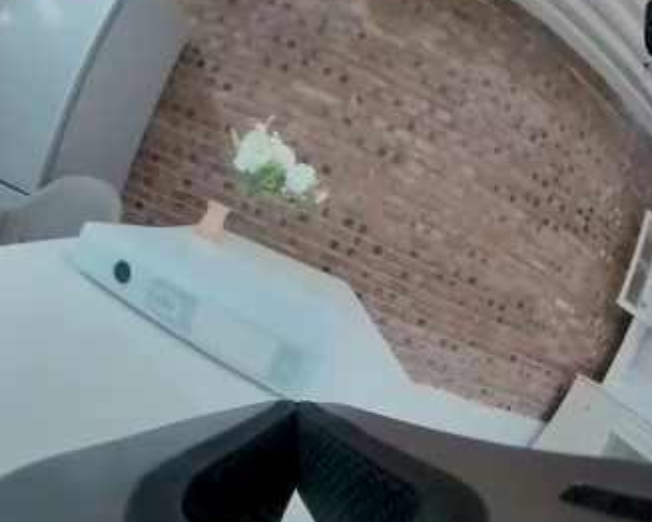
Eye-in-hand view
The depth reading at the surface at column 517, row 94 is 1.36 metres.
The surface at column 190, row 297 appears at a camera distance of 0.29 metres.
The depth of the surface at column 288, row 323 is 0.32 metres.
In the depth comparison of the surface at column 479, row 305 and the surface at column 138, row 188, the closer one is the surface at column 138, row 188.
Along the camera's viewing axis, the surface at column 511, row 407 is 1.70 metres out.
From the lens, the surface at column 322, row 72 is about 1.22 metres away.
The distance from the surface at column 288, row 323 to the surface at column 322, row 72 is 1.29 metres.
